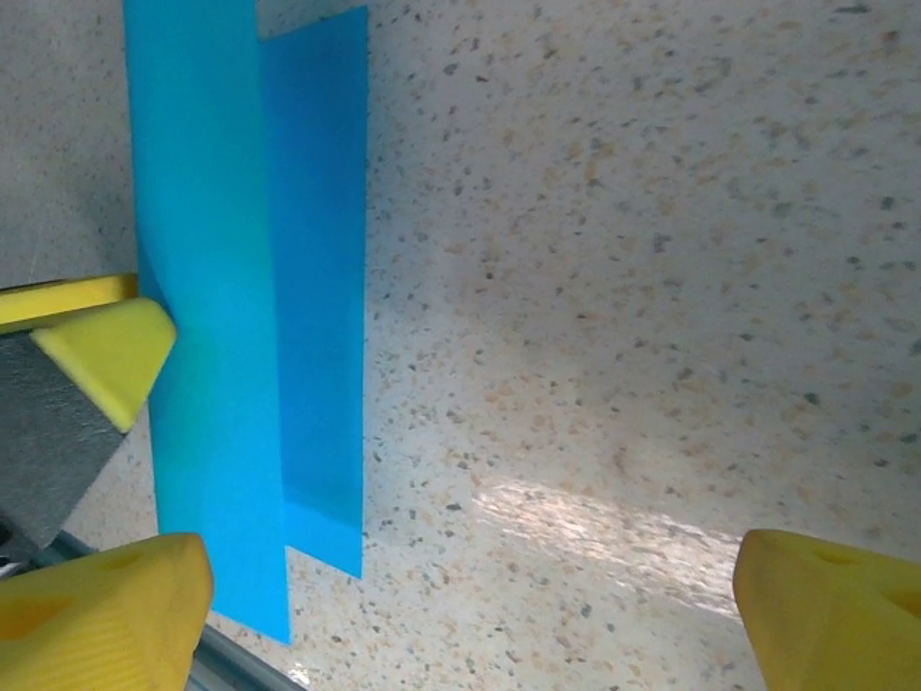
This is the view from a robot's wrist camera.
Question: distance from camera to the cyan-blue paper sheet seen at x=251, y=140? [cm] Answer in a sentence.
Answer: Its depth is about 14.8 centimetres.

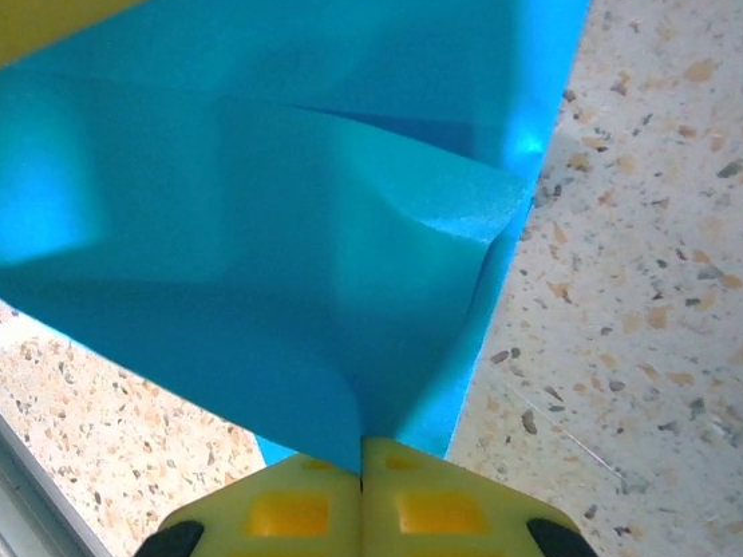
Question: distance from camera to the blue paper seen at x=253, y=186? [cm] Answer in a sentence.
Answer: Its depth is about 10.4 centimetres.

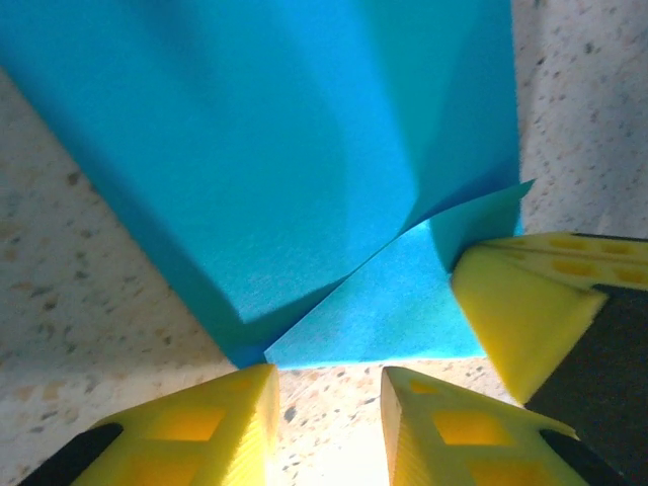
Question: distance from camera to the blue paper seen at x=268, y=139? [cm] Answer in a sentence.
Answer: Its depth is about 7.5 centimetres.

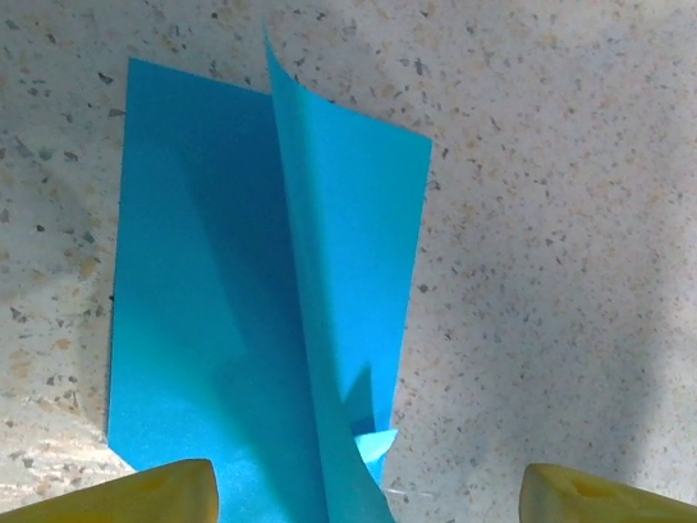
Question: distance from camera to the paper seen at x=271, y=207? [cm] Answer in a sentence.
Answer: Its depth is about 14.3 centimetres.

